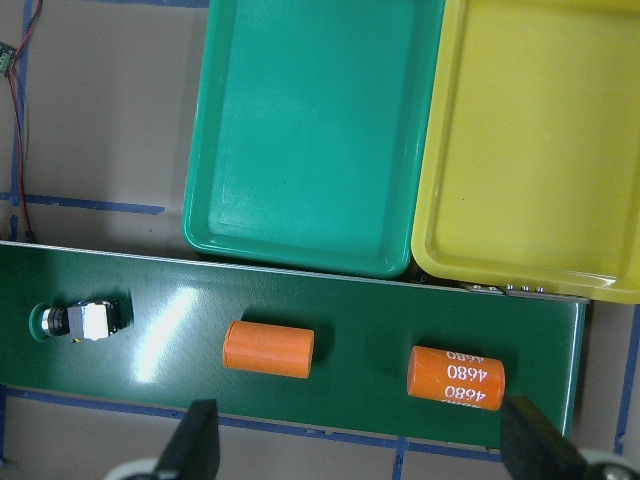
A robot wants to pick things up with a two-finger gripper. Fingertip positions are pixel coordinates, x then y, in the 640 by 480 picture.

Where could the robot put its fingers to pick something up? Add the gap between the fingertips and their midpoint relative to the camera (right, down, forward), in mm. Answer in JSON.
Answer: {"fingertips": [[446, 408], [458, 341]], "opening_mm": 67, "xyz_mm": [125, 130, 446]}

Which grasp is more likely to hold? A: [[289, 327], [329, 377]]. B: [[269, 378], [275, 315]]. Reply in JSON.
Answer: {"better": "B", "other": "finger_hits_object"}

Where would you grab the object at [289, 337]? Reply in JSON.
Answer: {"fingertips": [[266, 379], [274, 314]]}

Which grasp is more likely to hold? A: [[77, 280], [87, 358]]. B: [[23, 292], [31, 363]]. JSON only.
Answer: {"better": "A", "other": "misses"}

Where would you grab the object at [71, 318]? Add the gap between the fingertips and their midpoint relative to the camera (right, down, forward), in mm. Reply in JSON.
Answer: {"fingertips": [[74, 292], [82, 347]], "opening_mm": 56, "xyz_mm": [-247, 82, 472]}

